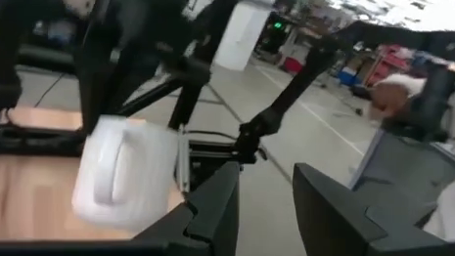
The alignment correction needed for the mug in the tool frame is 11.1 cm to the left and 8.7 cm down.
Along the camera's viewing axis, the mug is 27.6 cm out.
